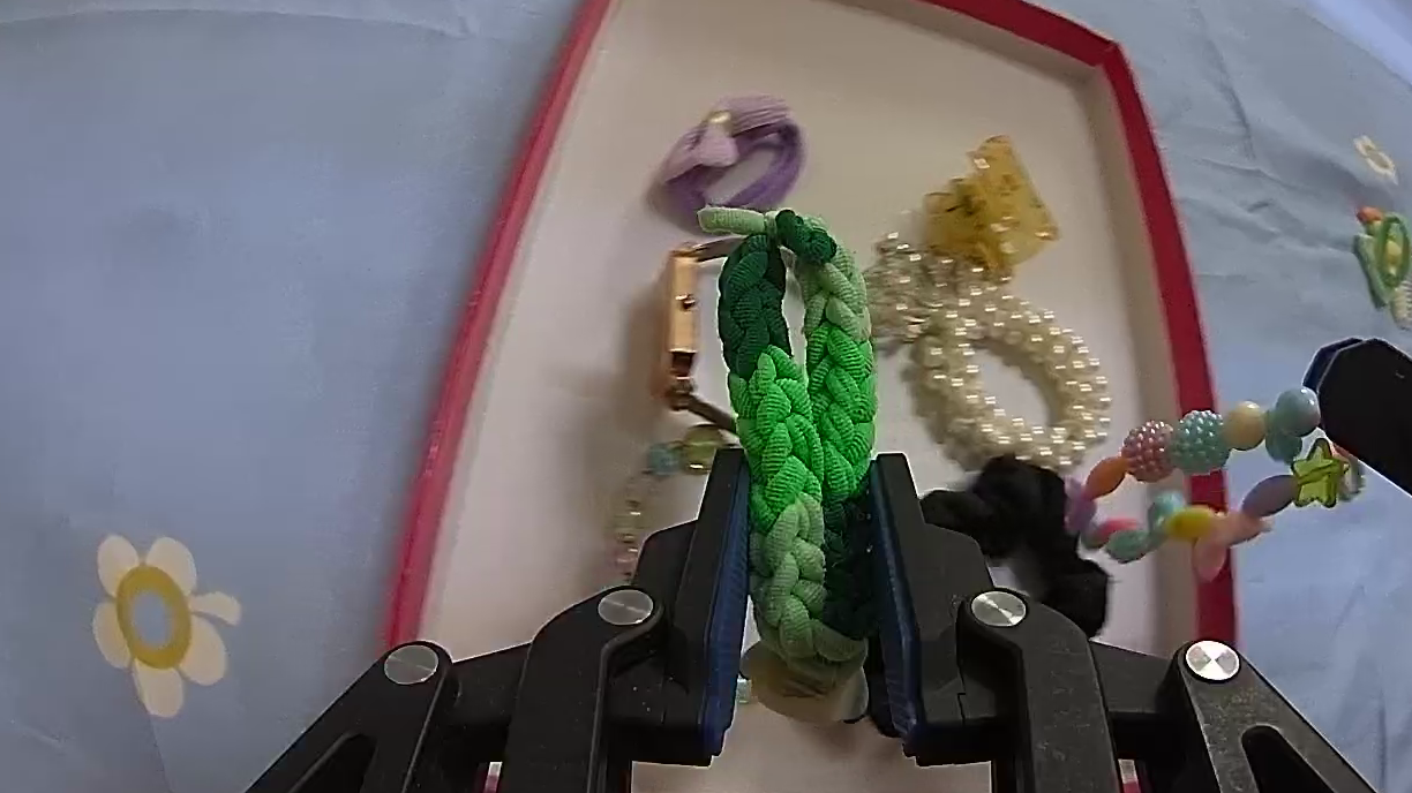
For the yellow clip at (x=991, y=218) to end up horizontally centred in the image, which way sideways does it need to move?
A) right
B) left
B

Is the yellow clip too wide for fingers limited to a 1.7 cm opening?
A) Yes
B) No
A

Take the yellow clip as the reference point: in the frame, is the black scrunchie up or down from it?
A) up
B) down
B

